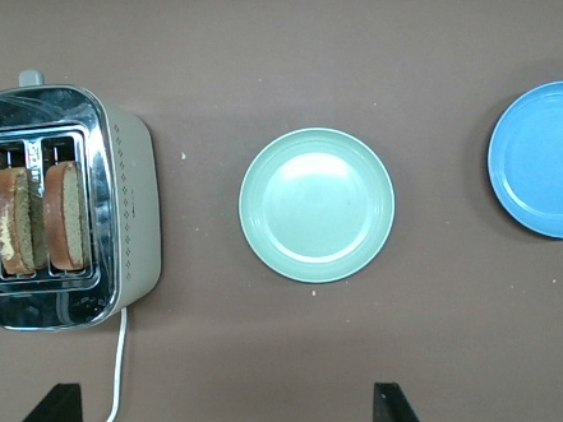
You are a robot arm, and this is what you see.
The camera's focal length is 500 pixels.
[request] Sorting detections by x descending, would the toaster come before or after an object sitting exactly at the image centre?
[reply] after
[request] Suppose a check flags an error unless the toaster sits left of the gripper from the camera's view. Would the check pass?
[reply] yes
